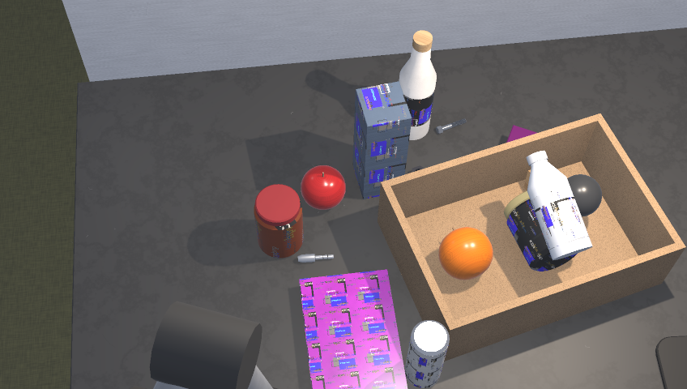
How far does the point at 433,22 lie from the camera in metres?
1.865

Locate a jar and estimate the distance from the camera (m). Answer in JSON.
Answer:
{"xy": [279, 220], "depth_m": 1.422}

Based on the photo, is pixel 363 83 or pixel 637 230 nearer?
pixel 637 230

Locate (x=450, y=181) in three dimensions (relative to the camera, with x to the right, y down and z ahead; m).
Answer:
(0.169, -0.021, 1.508)

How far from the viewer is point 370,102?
1.425m

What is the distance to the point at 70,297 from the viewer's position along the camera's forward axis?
8.241 ft

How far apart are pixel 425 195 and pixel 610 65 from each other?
1.572ft

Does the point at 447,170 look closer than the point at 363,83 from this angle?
Yes

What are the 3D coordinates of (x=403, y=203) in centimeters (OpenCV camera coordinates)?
(9.6, 1.4, 151.2)

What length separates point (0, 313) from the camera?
2.486 meters

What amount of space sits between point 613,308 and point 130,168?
0.818 m

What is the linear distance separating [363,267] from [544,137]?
1.154 feet

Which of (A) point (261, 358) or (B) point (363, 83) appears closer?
(A) point (261, 358)

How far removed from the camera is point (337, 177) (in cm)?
152.8

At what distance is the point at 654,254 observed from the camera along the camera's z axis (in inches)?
54.93

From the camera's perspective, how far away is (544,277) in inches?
59.19

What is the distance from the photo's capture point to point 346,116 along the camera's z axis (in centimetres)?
166.8

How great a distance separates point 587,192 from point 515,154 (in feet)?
0.421
